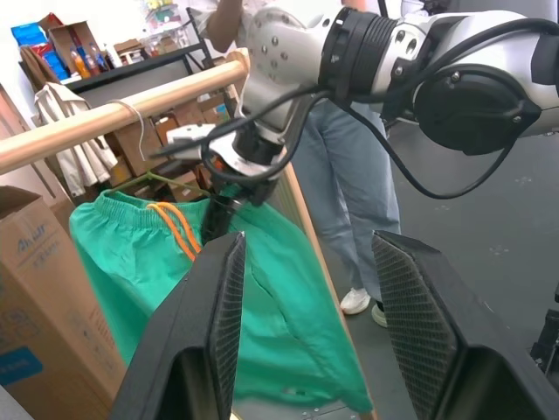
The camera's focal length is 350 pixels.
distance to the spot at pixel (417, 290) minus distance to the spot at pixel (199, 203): -26.8 centimetres
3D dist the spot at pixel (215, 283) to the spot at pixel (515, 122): 23.4 centimetres
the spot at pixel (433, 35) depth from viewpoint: 23.2 centimetres
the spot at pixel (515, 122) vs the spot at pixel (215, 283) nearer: the spot at pixel (215, 283)
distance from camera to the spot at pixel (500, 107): 21.8 centimetres
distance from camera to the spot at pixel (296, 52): 25.7 centimetres
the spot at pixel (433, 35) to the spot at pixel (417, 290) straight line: 22.2 centimetres
